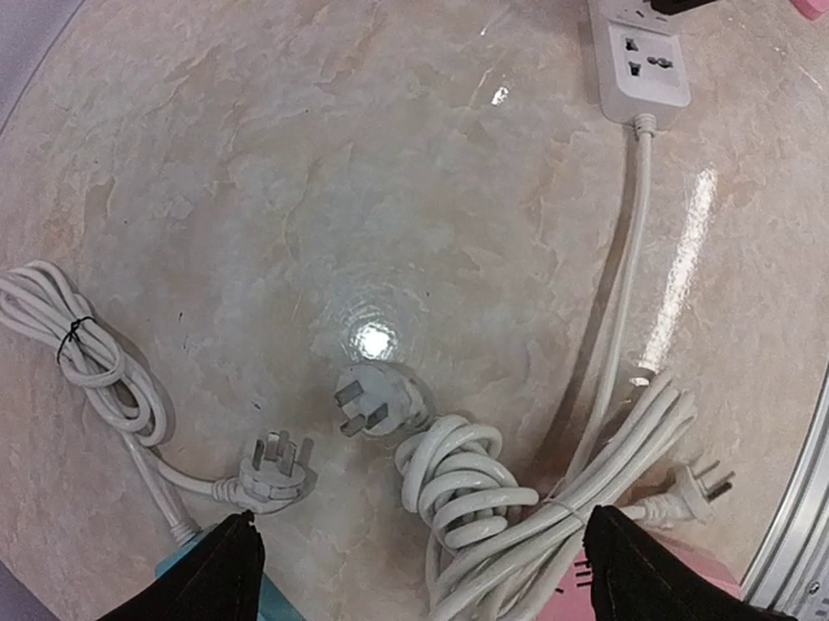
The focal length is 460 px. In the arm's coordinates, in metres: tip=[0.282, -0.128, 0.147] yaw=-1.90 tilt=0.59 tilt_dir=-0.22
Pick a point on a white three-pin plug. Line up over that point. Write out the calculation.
White three-pin plug: pixel (374, 400)
Going straight down, the gripper lands at: (436, 458)
Offset right in the image ~ -0.032 m
Offset up in the image ~ 0.023 m
Image right, in the arm's axes = (cos(yaw), sin(yaw)) = (cos(-1.90), sin(-1.90)) = (-0.323, -0.946)
Image up, in the arm's axes = (-sin(yaw), cos(yaw)) = (0.946, -0.323)
Move = offset right * image right + offset up * image up = -0.032 * (-0.323, -0.946) + 0.023 * (0.946, -0.323) = (0.032, 0.023) m
Target = tip + move = (0.282, -0.128) + (0.032, 0.023) = (0.314, -0.105) m
Length of the move = sqrt(0.032**2 + 0.023**2) = 0.039 m
Lined up to begin with (within 0.02 m)? 0.039 >= 0.02, so no
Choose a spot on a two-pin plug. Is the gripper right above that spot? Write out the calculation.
Two-pin plug: pixel (693, 485)
Going straight down, the gripper lands at: (436, 458)
Offset right in the image ~ 0.145 m
Offset up in the image ~ -0.036 m
Image right, in the arm's axes = (cos(yaw), sin(yaw)) = (cos(-1.90), sin(-1.90)) = (-0.323, -0.946)
Image up, in the arm's axes = (-sin(yaw), cos(yaw)) = (0.946, -0.323)
Move = offset right * image right + offset up * image up = 0.145 * (-0.323, -0.946) + (-0.036) * (0.946, -0.323) = (-0.081, -0.126) m
Target = tip + move = (0.282, -0.128) + (-0.081, -0.126) = (0.201, -0.254) m
Length of the move = sqrt((-0.081)**2 + (-0.126)**2) = 0.150 m
Lined up (within 0.02 m)? 0.150 >= 0.02, so no
